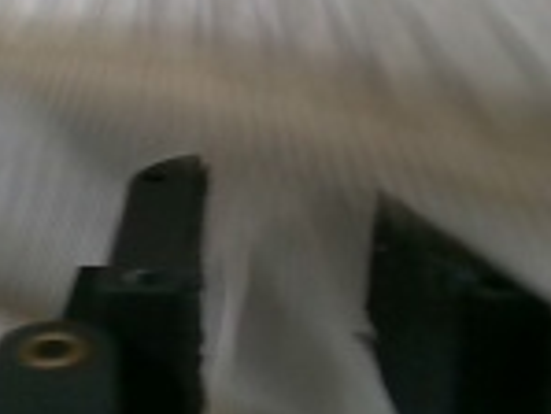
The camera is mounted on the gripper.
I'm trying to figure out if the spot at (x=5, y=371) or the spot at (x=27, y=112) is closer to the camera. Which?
spot at (x=5, y=371)
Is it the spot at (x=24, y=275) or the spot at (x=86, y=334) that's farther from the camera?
spot at (x=24, y=275)
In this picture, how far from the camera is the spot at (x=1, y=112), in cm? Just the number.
15.2
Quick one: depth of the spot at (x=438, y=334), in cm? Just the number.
8.4
